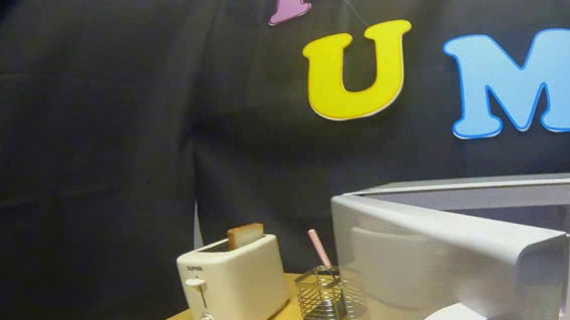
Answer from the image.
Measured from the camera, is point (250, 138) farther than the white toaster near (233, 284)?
Yep.
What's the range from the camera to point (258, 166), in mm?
Looks like 977 mm.
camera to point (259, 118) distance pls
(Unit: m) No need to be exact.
Its depth is about 0.99 m.
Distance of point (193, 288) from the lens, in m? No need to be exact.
It's 0.50 m away.
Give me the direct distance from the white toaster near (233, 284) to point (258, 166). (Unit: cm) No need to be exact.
Approximately 51 cm.
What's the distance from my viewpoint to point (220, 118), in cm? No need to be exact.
Point (220, 118) sits about 108 cm away.
